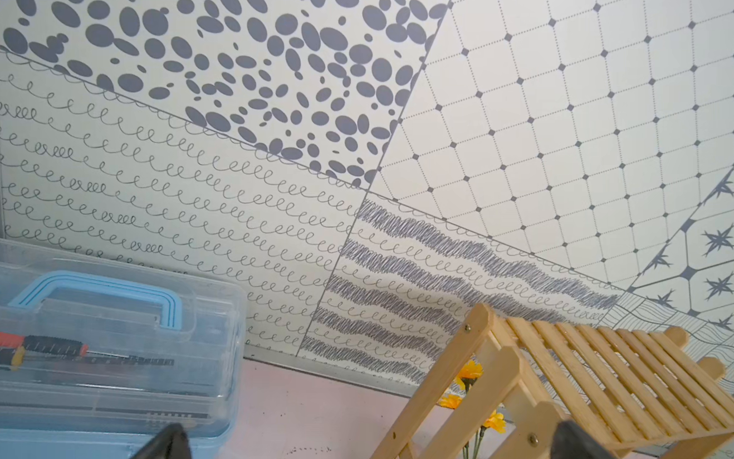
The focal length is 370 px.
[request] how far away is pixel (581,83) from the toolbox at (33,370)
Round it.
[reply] Approximately 57 centimetres.
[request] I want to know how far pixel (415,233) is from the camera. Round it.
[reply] Around 48 centimetres.
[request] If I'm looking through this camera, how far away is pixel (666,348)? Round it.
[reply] Estimated at 39 centimetres.
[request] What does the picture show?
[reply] A clear plastic box with a blue handle and a slatted wooden rack with yellow flowers behind it stand in front of a wall covered in grey-and-white patterns.
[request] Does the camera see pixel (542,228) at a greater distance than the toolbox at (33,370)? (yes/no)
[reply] yes
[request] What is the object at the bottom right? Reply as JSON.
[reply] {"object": "slatted wooden rack"}
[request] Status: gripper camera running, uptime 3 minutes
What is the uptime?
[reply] 3 minutes
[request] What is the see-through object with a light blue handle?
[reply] A plastic toolbox
